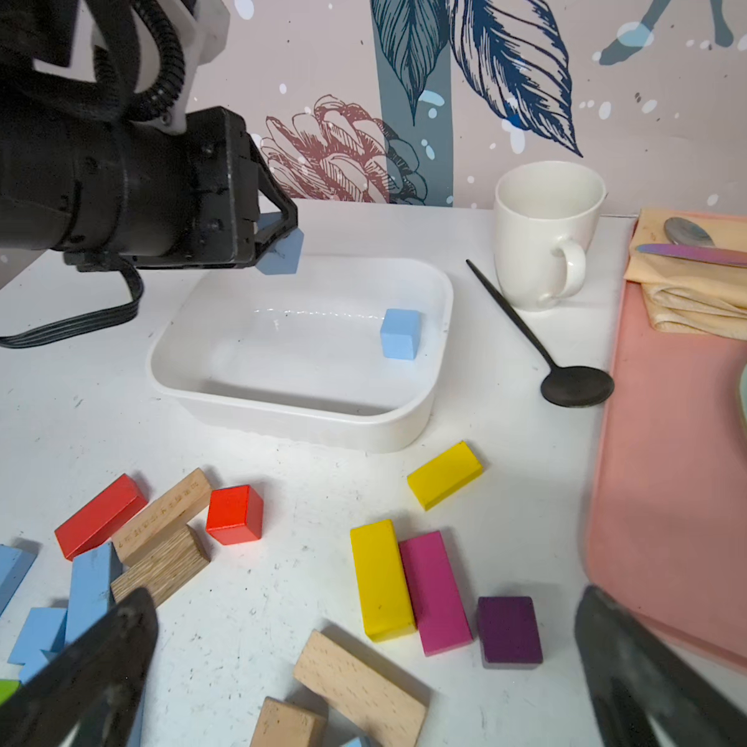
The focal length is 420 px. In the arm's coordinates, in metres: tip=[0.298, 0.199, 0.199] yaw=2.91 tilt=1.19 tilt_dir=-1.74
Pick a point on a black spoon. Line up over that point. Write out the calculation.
Black spoon: at (575, 385)
Going straight down, the gripper lands at: (414, 701)
Error right in the picture ≈ 0.134 m
Error up in the picture ≈ 0.181 m
Picture right, in the arm's axes = (cos(yaw), sin(yaw)) = (cos(2.91), sin(2.91)) = (-0.973, 0.230)
Picture up, in the arm's axes = (-sin(yaw), cos(yaw)) = (-0.230, -0.973)
Move = error right * picture right + error up * picture up = 0.134 * (-0.973, 0.230) + 0.181 * (-0.230, -0.973) = (-0.172, -0.145) m
New position = tip + move = (0.298, 0.199) + (-0.172, -0.145) = (0.126, 0.054) m
Distance to move = sqrt((-0.172)^2 + (-0.145)^2) = 0.225 m
Already lined up (within 0.02 m)? 0.225 >= 0.02, so no
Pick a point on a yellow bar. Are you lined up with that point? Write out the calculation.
Yellow bar: at (388, 618)
Going straight down, the gripper lands at: (414, 701)
Error right in the picture ≈ -0.011 m
Error up in the picture ≈ 0.034 m
Picture right, in the arm's axes = (cos(yaw), sin(yaw)) = (cos(2.91), sin(2.91)) = (-0.973, 0.230)
Picture up, in the arm's axes = (-sin(yaw), cos(yaw)) = (-0.230, -0.973)
Move = error right * picture right + error up * picture up = -0.011 * (-0.973, 0.230) + 0.034 * (-0.230, -0.973) = (0.003, -0.036) m
New position = tip + move = (0.298, 0.199) + (0.003, -0.036) = (0.301, 0.163) m
Distance to move = sqrt(0.003^2 + (-0.036)^2) = 0.036 m
Lined up (within 0.02 m)? 0.036 >= 0.02, so no
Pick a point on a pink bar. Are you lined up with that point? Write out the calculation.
Pink bar: at (442, 624)
Going straight down, the gripper lands at: (414, 701)
Error right in the picture ≈ 0.019 m
Error up in the picture ≈ 0.033 m
Picture right, in the arm's axes = (cos(yaw), sin(yaw)) = (cos(2.91), sin(2.91)) = (-0.973, 0.230)
Picture up, in the arm's axes = (-sin(yaw), cos(yaw)) = (-0.230, -0.973)
Move = error right * picture right + error up * picture up = 0.019 * (-0.973, 0.230) + 0.033 * (-0.230, -0.973) = (-0.026, -0.028) m
New position = tip + move = (0.298, 0.199) + (-0.026, -0.028) = (0.272, 0.171) m
Distance to move = sqrt((-0.026)^2 + (-0.028)^2) = 0.038 m
Lined up (within 0.02 m)? 0.038 >= 0.02, so no
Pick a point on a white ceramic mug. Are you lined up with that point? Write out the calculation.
White ceramic mug: at (550, 195)
Going straight down, the gripper lands at: (414, 701)
Error right in the picture ≈ 0.144 m
Error up in the picture ≈ 0.326 m
Picture right, in the arm's axes = (cos(yaw), sin(yaw)) = (cos(2.91), sin(2.91)) = (-0.973, 0.230)
Picture up, in the arm's axes = (-sin(yaw), cos(yaw)) = (-0.230, -0.973)
Move = error right * picture right + error up * picture up = 0.144 * (-0.973, 0.230) + 0.326 * (-0.230, -0.973) = (-0.215, -0.284) m
New position = tip + move = (0.298, 0.199) + (-0.215, -0.284) = (0.083, -0.085) m
Distance to move = sqrt((-0.215)^2 + (-0.284)^2) = 0.356 m
Lined up (within 0.02 m)? 0.356 >= 0.02, so no
